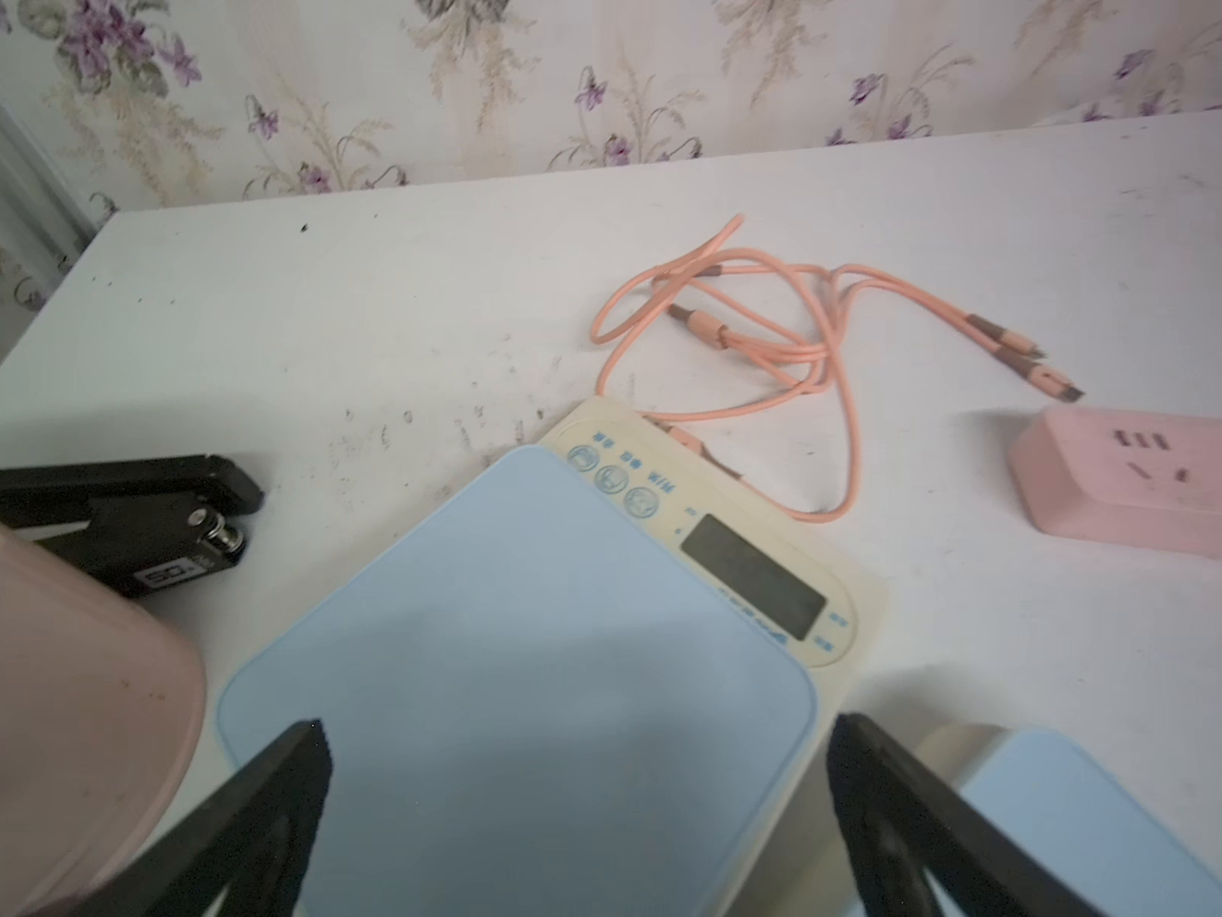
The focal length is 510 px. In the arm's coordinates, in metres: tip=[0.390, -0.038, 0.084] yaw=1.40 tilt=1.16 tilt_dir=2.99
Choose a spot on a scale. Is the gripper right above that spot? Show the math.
Scale: at (518, 676)
Where the gripper would land: (593, 784)
Gap right in the image: about -0.021 m
Gap up in the image: about 0.025 m
Image right, in the arm's axes = (cos(yaw), sin(yaw)) = (cos(1.40), sin(1.40)) = (0.170, 0.985)
Image up, in the arm's axes = (-sin(yaw), cos(yaw)) = (-0.985, 0.170)
Move = gap right * image right + gap up * image up = -0.021 * (0.170, 0.985) + 0.025 * (-0.985, 0.170) = (-0.028, -0.016) m
Goal = tip + move = (0.390, -0.038) + (-0.028, -0.016) = (0.362, -0.054) m
Distance to move = sqrt((-0.028)^2 + (-0.016)^2) = 0.032 m
Lined up (within 0.02 m)? 0.032 >= 0.02, so no
